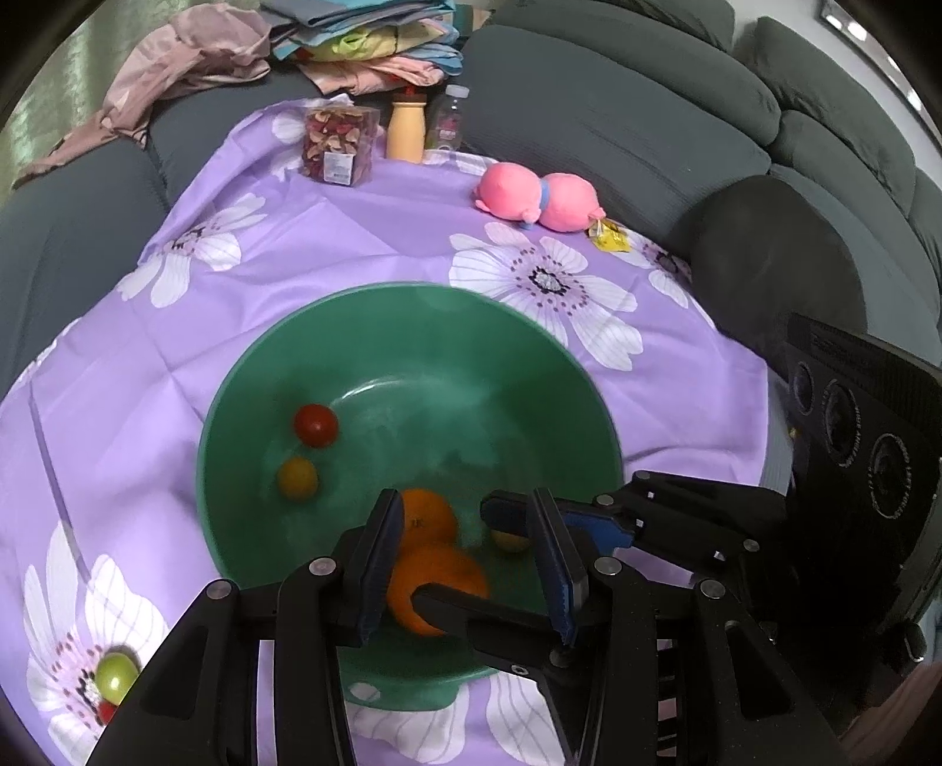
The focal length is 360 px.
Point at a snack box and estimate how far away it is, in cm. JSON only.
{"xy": [339, 148], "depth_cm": 37.9}
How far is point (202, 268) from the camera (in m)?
0.271
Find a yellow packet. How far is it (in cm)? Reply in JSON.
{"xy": [610, 236], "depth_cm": 49.4}
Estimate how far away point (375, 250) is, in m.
0.328
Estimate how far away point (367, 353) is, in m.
0.227
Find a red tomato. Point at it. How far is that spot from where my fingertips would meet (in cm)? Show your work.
Where the fingertips would meet: at (468, 498), depth: about 13.1 cm
Red tomato: at (317, 426), depth: about 20.8 cm
Ahead = object depth - fingertip depth = 20.8 - 13.1 = 7.7 cm
Right of the fingertips: about -9.3 cm
Down from the fingertips: about -2.1 cm
Total distance = sqrt(ahead^2 + right^2 + down^2) = sqrt(7.7^2 + (-9.3)^2 + (-2.1)^2) = 12.3 cm
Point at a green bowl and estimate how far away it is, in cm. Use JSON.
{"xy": [377, 330], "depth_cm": 21.8}
